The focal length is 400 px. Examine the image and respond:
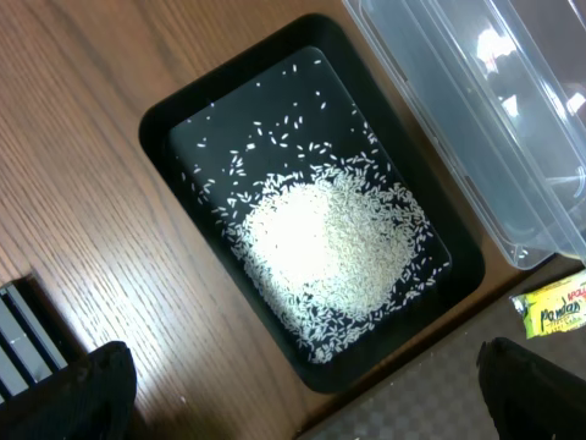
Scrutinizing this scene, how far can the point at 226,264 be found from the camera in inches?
13.46

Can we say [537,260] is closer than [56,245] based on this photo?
No

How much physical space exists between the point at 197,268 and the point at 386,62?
25.0cm

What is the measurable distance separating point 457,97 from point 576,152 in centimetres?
17.0

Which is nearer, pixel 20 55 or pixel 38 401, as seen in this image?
pixel 38 401

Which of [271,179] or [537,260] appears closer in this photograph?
[271,179]

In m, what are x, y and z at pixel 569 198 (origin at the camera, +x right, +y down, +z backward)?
(0.271, -0.021, -0.377)

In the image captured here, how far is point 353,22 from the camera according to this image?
356mm

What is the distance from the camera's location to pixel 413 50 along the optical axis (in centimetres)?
33.1

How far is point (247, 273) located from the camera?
0.35 meters

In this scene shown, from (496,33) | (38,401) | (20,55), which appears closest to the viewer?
(38,401)

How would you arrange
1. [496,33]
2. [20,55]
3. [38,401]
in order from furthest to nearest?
[496,33] → [20,55] → [38,401]

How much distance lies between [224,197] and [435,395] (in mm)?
266

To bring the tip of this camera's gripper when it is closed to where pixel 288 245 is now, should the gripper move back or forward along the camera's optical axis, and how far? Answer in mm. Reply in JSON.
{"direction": "forward", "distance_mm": 256}

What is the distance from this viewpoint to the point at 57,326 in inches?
13.01

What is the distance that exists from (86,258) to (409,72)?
32.4 cm

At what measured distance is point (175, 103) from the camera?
0.33 metres

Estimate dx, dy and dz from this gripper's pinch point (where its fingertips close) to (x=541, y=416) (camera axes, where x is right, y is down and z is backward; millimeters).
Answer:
(44, 2, 24)

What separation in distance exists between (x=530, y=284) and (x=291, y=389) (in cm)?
24.8

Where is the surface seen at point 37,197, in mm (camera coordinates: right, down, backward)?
(-210, -19, -330)

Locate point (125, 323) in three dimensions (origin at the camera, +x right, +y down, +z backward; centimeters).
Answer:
(-14.2, 8.7, -33.8)

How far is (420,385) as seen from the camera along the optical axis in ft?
1.19

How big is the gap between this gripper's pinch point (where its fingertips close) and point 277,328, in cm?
26.3

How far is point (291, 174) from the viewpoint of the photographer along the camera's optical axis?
35.1cm

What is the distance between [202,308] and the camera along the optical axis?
345mm

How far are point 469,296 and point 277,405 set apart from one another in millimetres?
204

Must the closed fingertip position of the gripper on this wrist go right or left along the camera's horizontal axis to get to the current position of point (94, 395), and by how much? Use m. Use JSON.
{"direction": "left", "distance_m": 0.041}
